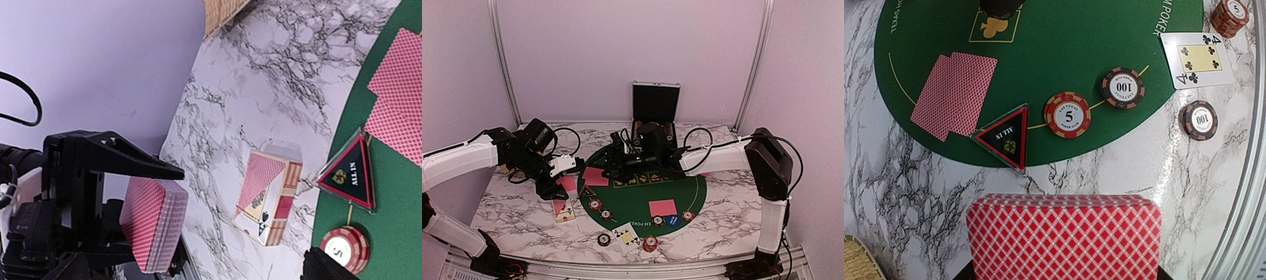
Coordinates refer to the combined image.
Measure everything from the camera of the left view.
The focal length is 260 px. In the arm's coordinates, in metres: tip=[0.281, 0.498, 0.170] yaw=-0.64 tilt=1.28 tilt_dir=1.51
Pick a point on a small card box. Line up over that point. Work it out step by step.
Small card box: at (267, 195)
Going straight down, the gripper lands at: (371, 245)
Error right in the image ≈ -0.095 m
Error up in the image ≈ 0.067 m
Image right, in the arm's axes = (cos(yaw), sin(yaw)) = (cos(-0.64), sin(-0.64)) = (0.802, -0.597)
Image up, in the arm's axes = (-sin(yaw), cos(yaw)) = (0.597, 0.802)
Move = error right · image right + error up · image up = -0.095 · (0.802, -0.597) + 0.067 · (0.597, 0.802) = (-0.036, 0.110) m
Target = tip + move = (0.281, 0.498) + (-0.036, 0.110) = (0.245, 0.608) m
Length of the move = √((-0.036)² + 0.110²) = 0.116 m
Lined up before moving (within 0.02 m)? 0.116 ≥ 0.02, so no
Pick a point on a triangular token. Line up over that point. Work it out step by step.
Triangular token: at (351, 172)
Going straight down, the gripper lands at: (371, 245)
Error right in the image ≈ -0.005 m
Error up in the image ≈ 0.062 m
Image right, in the arm's axes = (cos(yaw), sin(yaw)) = (cos(-0.64), sin(-0.64)) = (0.802, -0.597)
Image up, in the arm's axes = (-sin(yaw), cos(yaw)) = (0.597, 0.802)
Move = error right · image right + error up · image up = -0.005 · (0.802, -0.597) + 0.062 · (0.597, 0.802) = (0.033, 0.053) m
Target = tip + move = (0.281, 0.498) + (0.033, 0.053) = (0.314, 0.551) m
Length of the move = √(0.033² + 0.053²) = 0.062 m
Lined up before moving (within 0.02 m)? 0.062 ≥ 0.02, so no
